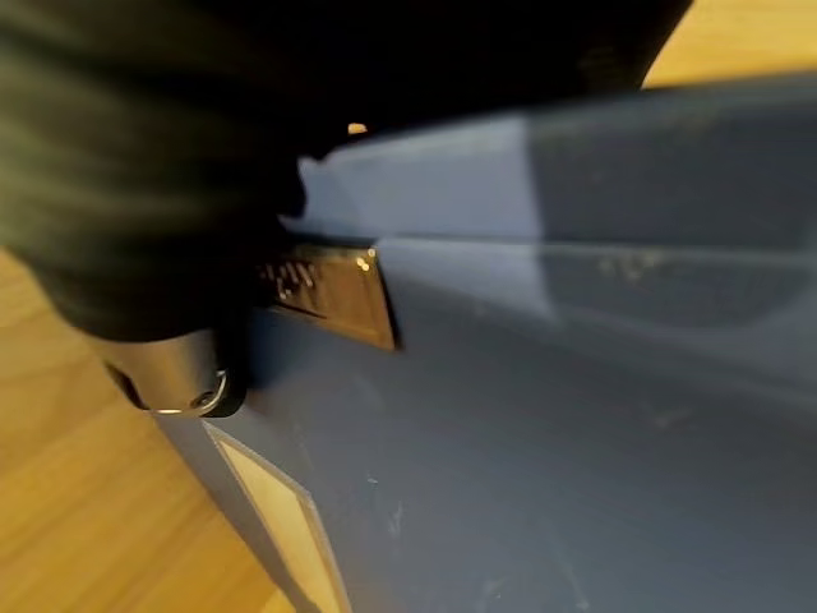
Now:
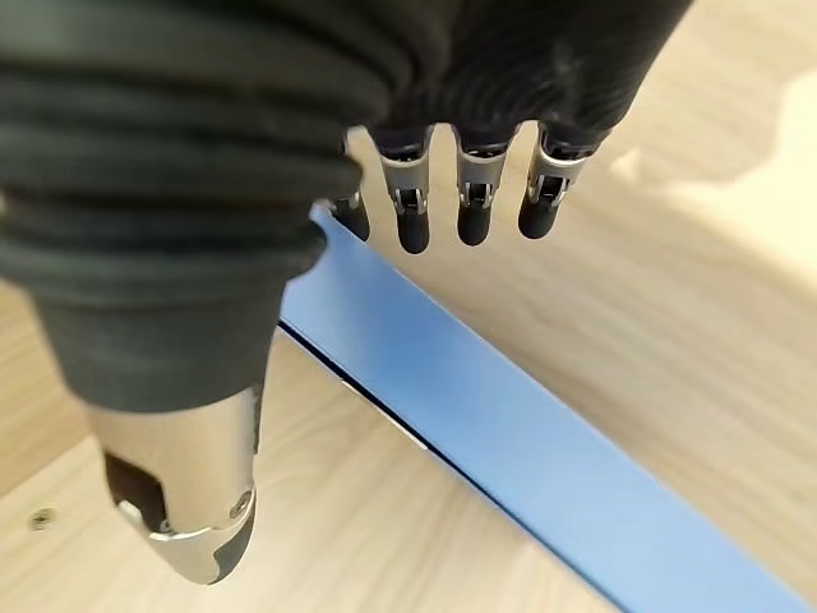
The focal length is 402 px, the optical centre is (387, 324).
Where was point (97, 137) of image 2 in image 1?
on the gripper
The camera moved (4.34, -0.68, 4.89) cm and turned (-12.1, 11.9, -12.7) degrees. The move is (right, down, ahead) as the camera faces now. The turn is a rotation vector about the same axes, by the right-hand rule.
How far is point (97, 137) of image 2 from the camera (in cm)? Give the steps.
Match in image 1: it moves with the camera, so can't triangulate
Depth ≈ 3.9 cm
